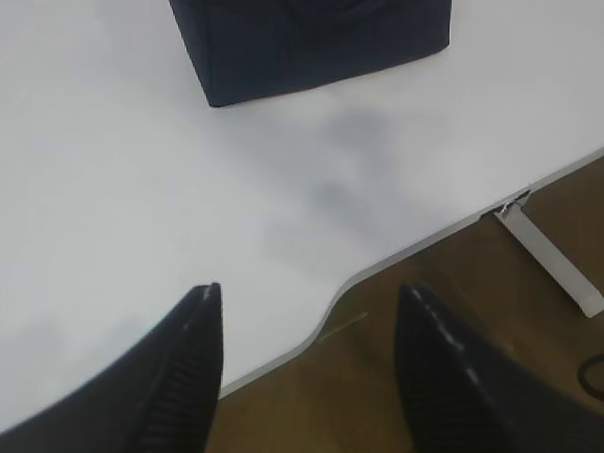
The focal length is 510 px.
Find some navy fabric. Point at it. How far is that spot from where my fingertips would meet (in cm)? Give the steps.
Where the fingertips would meet: at (312, 327), depth ≈ 12.0 cm
Navy fabric: at (273, 23), depth ≈ 40.6 cm
Forward = object depth - fingertip depth = 40.6 - 12.0 = 28.6 cm
Right of the fingertips ≈ -2.6 cm
Down from the fingertips ≈ -16.4 cm
Total distance = √(forward² + right² + down²) = √(28.6² + (-2.6)² + (-16.4)²) = 33.1 cm
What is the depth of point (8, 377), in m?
0.30
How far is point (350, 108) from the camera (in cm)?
45.9
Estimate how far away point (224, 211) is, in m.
0.38
